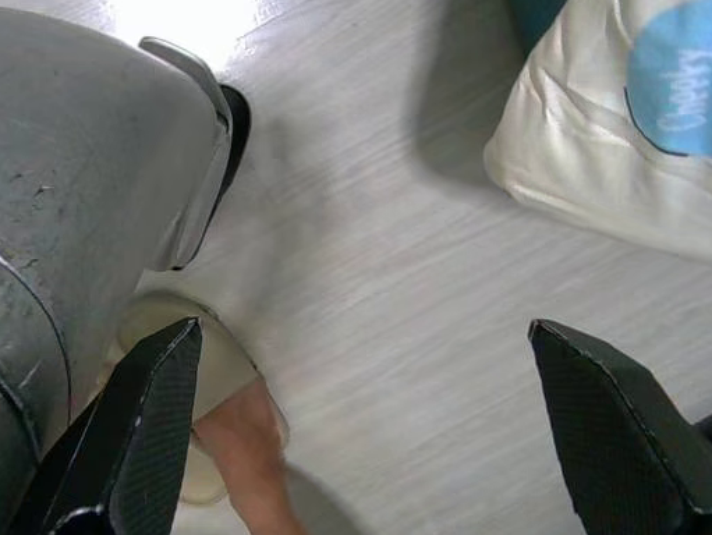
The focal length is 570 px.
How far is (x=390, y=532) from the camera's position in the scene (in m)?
0.725

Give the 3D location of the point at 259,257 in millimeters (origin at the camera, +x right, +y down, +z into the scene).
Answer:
(-102, -12, 595)

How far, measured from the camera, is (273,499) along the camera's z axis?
0.582 metres

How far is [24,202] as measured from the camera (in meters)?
0.088

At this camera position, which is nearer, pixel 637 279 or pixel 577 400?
pixel 577 400

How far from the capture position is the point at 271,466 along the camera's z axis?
0.601 m

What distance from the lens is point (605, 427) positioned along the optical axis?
86 mm

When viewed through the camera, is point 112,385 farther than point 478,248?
No

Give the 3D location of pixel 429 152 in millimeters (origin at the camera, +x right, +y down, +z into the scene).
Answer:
(76, -120, 595)

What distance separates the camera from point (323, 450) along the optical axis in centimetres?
67.5

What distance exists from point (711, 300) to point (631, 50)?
22.70 inches

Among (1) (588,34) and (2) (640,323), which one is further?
(2) (640,323)

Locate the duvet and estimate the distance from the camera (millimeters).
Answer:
(629, 88), 265 millimeters

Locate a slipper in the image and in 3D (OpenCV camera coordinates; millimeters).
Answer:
(222, 362), at (-140, 99, 588)

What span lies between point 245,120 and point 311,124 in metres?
0.065

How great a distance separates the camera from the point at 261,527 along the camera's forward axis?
1.850 ft

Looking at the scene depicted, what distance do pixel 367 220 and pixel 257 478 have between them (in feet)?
0.962

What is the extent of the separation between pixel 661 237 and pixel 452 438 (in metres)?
0.451

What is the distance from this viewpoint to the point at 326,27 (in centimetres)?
53.5
